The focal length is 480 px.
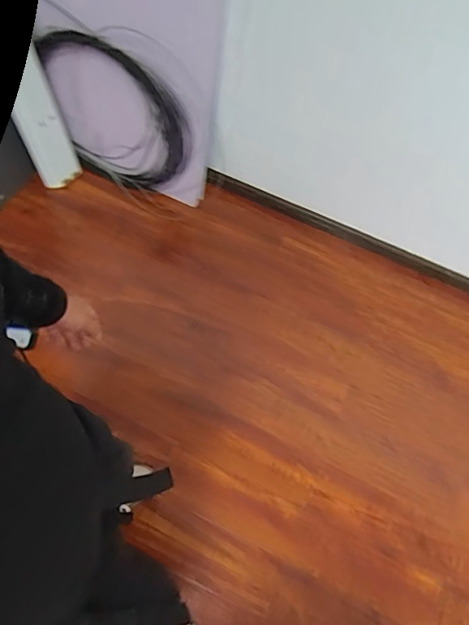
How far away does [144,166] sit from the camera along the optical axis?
1578 millimetres

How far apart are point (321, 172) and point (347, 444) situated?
910mm

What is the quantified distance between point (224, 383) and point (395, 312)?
1.960 ft

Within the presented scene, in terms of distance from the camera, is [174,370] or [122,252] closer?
[174,370]

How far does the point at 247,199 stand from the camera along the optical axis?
64.73 inches

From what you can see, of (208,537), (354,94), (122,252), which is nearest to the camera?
(208,537)

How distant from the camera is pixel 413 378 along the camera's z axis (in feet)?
4.734

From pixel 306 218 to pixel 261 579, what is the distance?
1.083 m

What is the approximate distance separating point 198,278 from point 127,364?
354mm

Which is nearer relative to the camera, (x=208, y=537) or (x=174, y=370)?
(x=208, y=537)

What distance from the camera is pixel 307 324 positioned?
1500 mm

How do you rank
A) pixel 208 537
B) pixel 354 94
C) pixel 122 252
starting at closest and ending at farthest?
pixel 208 537, pixel 354 94, pixel 122 252

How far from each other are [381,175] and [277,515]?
106.4 centimetres

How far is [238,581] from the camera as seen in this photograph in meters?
1.183

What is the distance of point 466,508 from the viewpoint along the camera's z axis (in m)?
1.291

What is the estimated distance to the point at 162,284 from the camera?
151.7 cm

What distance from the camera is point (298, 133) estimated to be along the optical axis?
1625 mm

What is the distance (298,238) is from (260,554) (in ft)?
3.125

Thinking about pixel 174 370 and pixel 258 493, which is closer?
pixel 258 493

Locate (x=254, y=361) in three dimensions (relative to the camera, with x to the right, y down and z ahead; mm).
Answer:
(60, 147, 1443)

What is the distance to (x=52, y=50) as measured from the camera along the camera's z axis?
4.606ft

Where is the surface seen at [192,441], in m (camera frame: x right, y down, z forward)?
(-0.113, 0.350, 1.302)

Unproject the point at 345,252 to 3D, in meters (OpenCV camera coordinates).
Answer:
(0.367, -0.201, 1.598)
